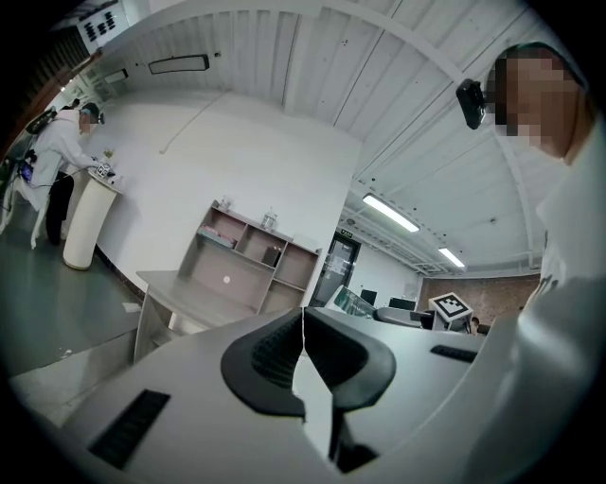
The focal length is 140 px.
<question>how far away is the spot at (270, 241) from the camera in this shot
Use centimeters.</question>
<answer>About 109.8 cm from the camera.</answer>
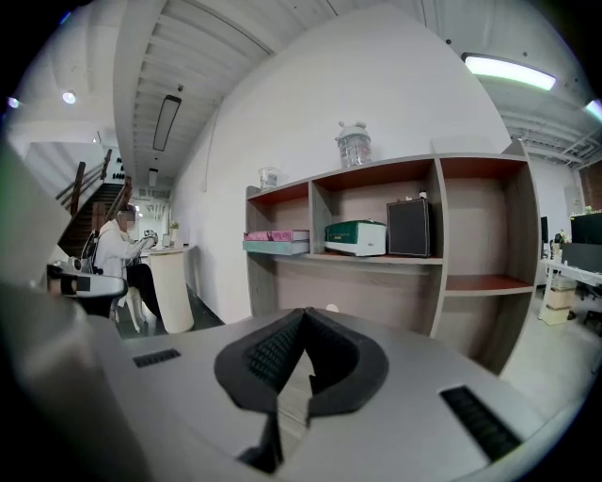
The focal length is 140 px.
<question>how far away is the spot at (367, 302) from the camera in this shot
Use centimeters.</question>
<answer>About 41.9 cm from the camera.</answer>
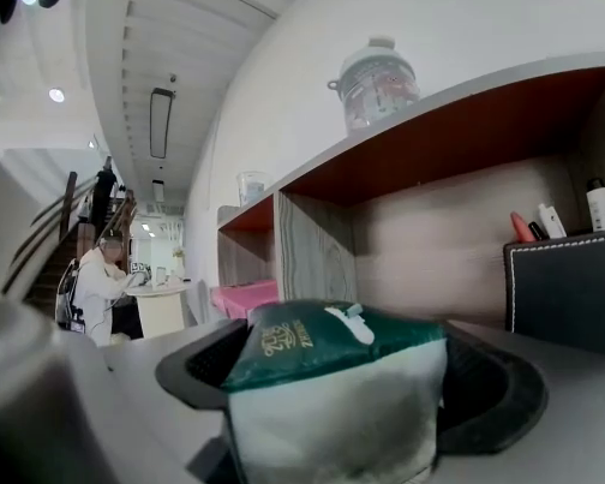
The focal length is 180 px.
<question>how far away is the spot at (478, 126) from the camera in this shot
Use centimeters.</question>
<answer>About 7.5 cm from the camera.</answer>
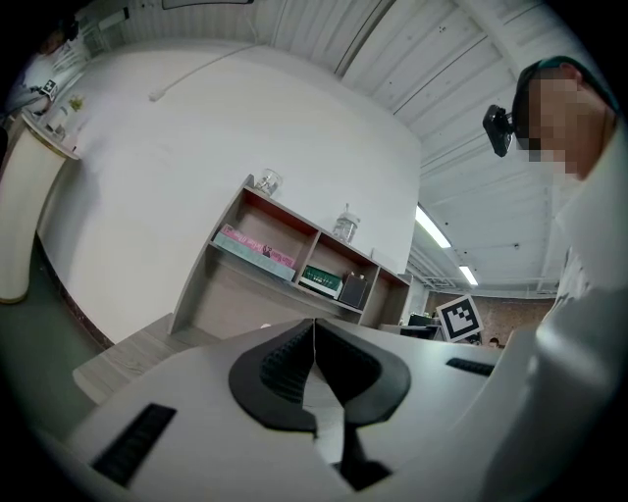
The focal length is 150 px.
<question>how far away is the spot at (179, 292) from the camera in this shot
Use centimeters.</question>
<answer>About 43.9 cm from the camera.</answer>
